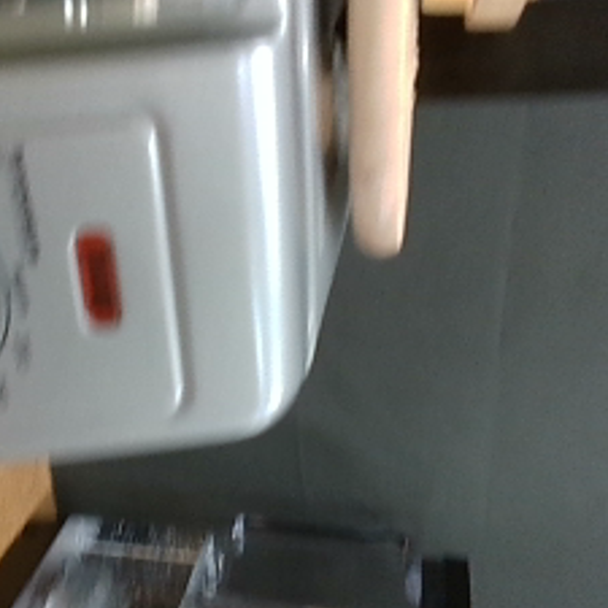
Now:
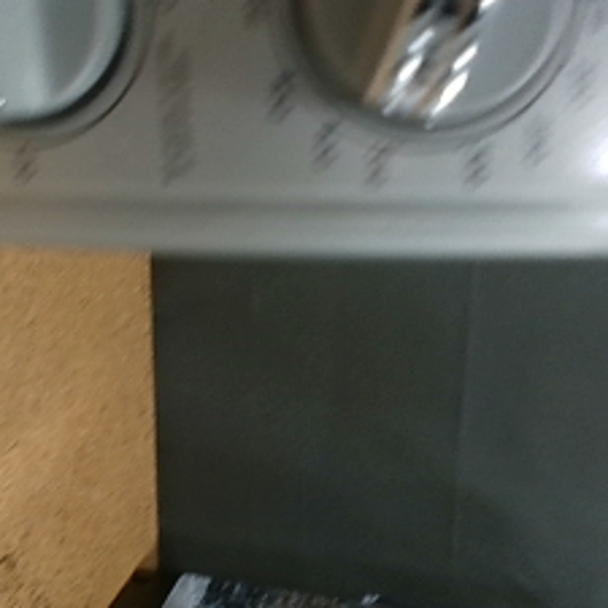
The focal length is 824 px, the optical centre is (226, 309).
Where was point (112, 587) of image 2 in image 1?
[1, 541]
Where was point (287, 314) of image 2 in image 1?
hidden
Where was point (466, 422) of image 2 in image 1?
hidden
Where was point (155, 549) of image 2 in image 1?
[50, 495]
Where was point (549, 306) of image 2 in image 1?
[355, 271]
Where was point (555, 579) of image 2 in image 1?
[390, 495]
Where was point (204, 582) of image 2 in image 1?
[94, 521]
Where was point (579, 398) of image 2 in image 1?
[389, 348]
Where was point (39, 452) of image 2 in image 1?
out of view
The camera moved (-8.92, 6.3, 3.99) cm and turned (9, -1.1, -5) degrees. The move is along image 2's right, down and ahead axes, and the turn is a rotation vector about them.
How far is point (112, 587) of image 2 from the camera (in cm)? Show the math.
In image 1: (1, 541)
Lens distortion: small
With the camera's turn undone = (1, 541) rotated by (-9, 1.1, 5) degrees = (-21, 665)
Shift in x = -21 − 112 = -133 px
Pixels from centre = -21 − 226 = -247 px
Depth = (focal length × move right − pixels from centre × move ahead) ÷ shift = (824 × (-8.92) − (-247) × 3.99) ÷ (-133) = (-7350.08 − (-985.53)) ÷ (-133) = -6364.55 ÷ (-133) = 47.9 cm
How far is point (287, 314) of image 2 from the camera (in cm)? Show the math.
In image 1: hidden, so can't triangulate
Depth ≈ 49.3 cm
